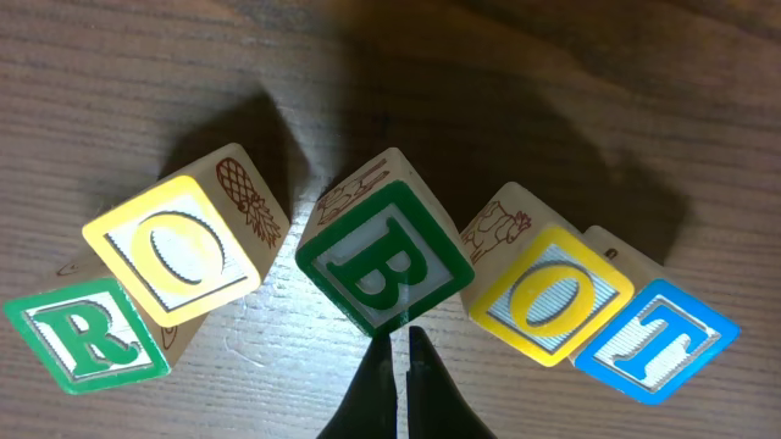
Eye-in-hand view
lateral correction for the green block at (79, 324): Left: 7.3 centimeters.
